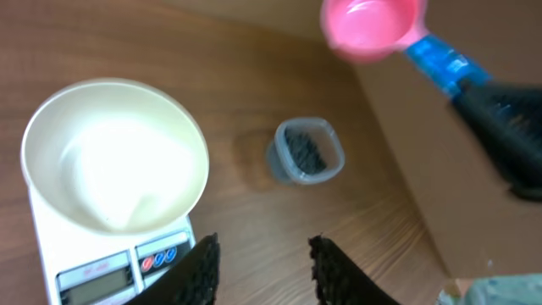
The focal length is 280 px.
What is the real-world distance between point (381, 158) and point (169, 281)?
828 mm

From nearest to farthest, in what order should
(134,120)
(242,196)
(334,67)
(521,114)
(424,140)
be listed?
(521,114) → (134,120) → (242,196) → (424,140) → (334,67)

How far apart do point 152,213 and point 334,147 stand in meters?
0.374

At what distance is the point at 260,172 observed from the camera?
50.6 cm

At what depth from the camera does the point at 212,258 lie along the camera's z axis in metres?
0.086

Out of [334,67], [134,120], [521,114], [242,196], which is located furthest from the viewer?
[334,67]

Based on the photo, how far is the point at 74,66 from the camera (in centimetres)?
37.4

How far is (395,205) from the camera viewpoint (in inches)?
29.79

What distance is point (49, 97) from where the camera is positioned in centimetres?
34.2

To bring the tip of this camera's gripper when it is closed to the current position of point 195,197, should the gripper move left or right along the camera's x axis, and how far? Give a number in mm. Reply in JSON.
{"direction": "left", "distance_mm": 83}

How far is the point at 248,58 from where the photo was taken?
2.017 feet

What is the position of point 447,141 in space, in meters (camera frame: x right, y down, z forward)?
(0.486, -0.034, 0.753)

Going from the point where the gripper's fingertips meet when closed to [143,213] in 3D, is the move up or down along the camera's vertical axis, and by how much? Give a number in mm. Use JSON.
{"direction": "down", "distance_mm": 36}

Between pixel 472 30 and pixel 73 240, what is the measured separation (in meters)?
0.910

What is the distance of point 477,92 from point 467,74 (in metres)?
0.016

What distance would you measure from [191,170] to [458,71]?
283 mm

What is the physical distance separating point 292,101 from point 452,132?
0.457 m

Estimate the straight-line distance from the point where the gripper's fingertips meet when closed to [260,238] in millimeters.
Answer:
372

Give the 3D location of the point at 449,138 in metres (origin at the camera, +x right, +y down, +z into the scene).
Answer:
(0.488, -0.041, 0.749)

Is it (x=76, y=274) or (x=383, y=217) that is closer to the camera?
(x=76, y=274)

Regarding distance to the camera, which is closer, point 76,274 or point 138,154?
point 76,274

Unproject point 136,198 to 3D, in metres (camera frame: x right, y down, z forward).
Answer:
(-0.159, 0.053, 0.322)

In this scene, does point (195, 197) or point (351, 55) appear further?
point (195, 197)

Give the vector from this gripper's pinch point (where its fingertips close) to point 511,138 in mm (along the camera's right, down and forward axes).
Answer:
(160, -44, 86)

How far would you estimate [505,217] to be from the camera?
67.9 centimetres

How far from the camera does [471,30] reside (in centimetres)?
68.6

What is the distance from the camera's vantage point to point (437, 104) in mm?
762
